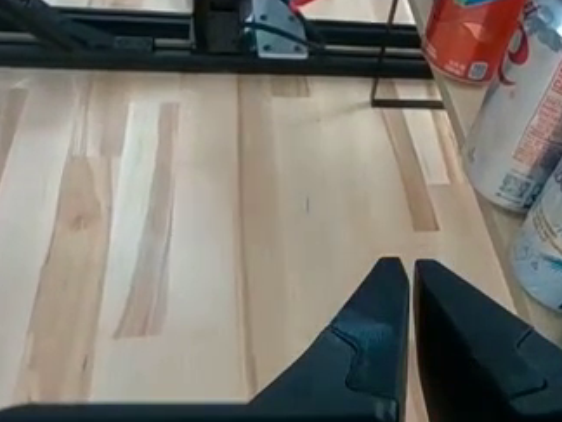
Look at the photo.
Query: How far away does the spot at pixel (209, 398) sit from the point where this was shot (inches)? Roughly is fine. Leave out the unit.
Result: 15
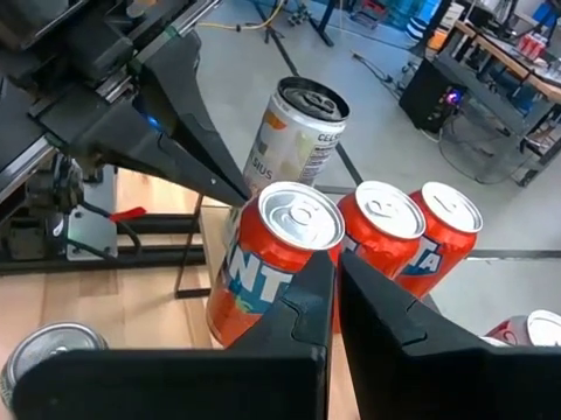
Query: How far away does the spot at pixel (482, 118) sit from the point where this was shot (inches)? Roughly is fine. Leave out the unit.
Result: 123
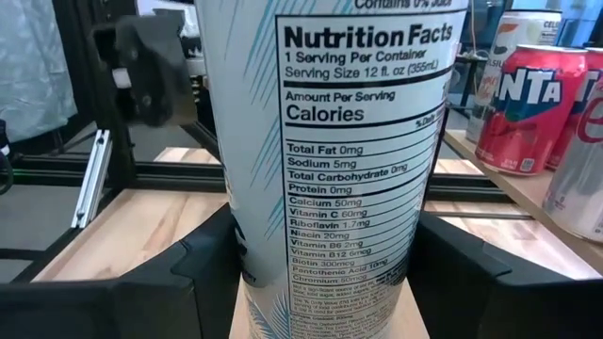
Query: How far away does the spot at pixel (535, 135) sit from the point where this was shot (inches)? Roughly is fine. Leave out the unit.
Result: 11
